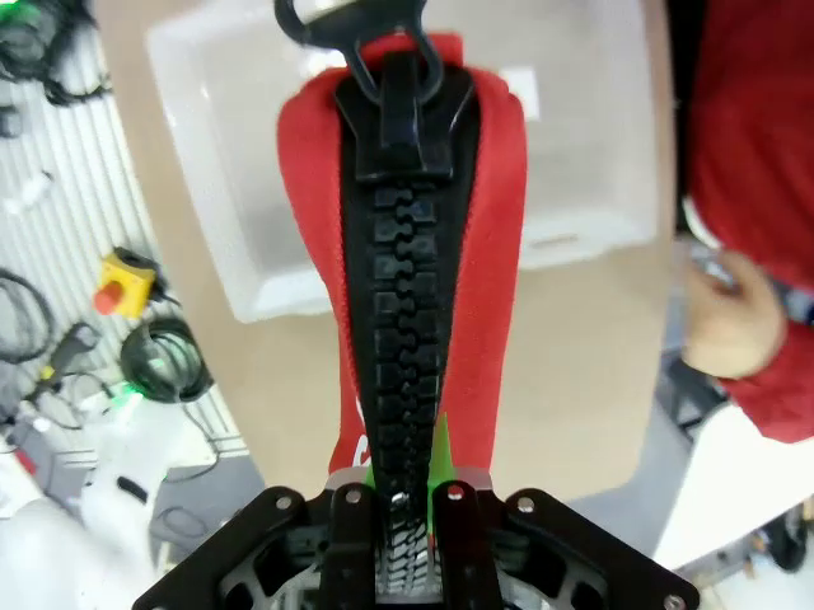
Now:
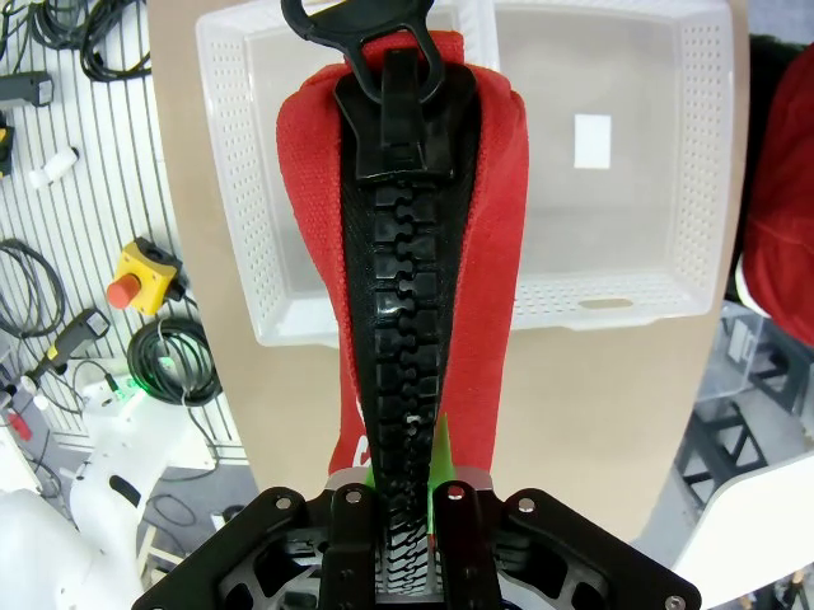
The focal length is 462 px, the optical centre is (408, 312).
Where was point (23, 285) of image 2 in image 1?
[12, 311]
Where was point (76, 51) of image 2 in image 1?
[39, 82]
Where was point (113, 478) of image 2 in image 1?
[120, 479]
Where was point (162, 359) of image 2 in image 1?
[152, 361]
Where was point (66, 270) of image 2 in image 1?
[51, 289]
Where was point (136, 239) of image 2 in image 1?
[115, 249]
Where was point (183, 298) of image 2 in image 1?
[165, 298]
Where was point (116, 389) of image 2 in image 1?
[112, 397]
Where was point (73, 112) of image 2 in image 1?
[42, 139]
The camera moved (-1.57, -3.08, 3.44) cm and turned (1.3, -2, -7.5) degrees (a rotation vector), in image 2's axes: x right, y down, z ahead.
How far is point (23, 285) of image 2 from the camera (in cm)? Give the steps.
Match in image 1: (12, 311)
Lens distortion: too large to triangulate
Estimated depth: about 59.2 cm
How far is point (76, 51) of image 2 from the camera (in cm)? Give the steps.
Match in image 1: (39, 82)
Lens distortion: too large to triangulate
Estimated depth: about 43.6 cm
